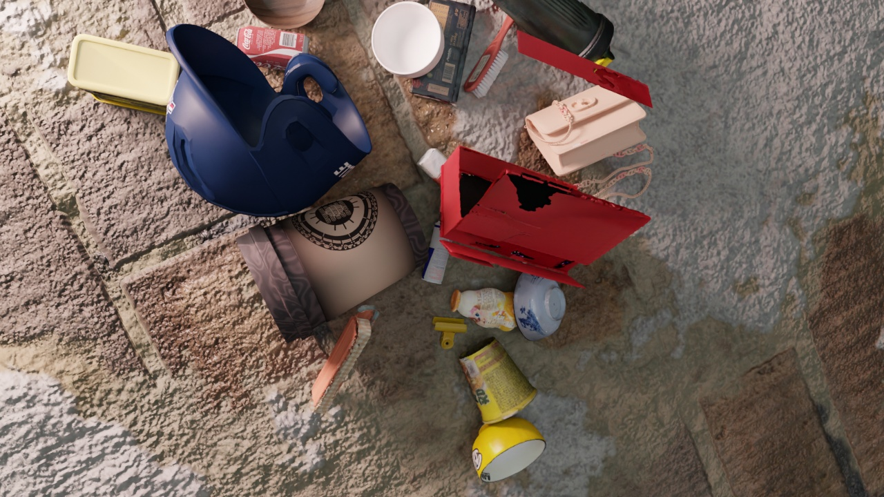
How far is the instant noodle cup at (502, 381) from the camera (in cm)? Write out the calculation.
Edges: (477, 350), (514, 414)
Physical span ≈ 11.6 cm
Apparent span = √((514 − 477)² + (414 − 350)²) = 74 px
Focal length ≈ 630 px
Depth = focal length × physical span / apparent span = 630 × 11.6 / 74 = 98.8 cm
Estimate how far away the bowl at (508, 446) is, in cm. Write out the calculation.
Edges: (472, 447), (545, 447)
Physical span ≈ 11.5 cm
Apparent span = 545 − 472 = 73 px
Depth = focal length × physical span / apparent span = 630 × 11.5 / 73 = 99.2 cm
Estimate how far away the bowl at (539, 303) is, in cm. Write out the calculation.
Edges: (535, 275), (535, 340)
Physical span ≈ 10.1 cm
Apparent span = 340 − 275 = 65 px
Depth = focal length × physical span / apparent span = 630 × 10.1 / 65 = 97.9 cm
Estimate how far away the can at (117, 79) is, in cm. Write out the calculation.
Edges: (69, 60), (175, 84)
Physical span ≈ 14.6 cm
Apparent span = √((175 − 69)² + (84 − 60)²) = 109 px
Depth = focal length × physical span / apparent span = 630 × 14.6 / 109 = 84.4 cm
